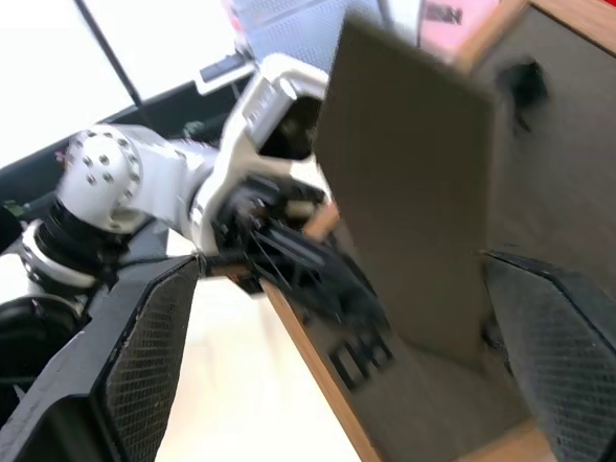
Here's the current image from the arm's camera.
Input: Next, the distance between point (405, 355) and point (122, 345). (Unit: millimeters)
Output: About 141 mm.
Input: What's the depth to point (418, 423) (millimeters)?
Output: About 174 mm.
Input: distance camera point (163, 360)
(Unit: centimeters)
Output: About 7.5 cm.
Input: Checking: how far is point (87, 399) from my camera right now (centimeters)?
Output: About 5.4 cm.
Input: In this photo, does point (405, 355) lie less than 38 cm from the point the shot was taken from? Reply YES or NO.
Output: YES.
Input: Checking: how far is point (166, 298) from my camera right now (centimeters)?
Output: About 7.8 cm.
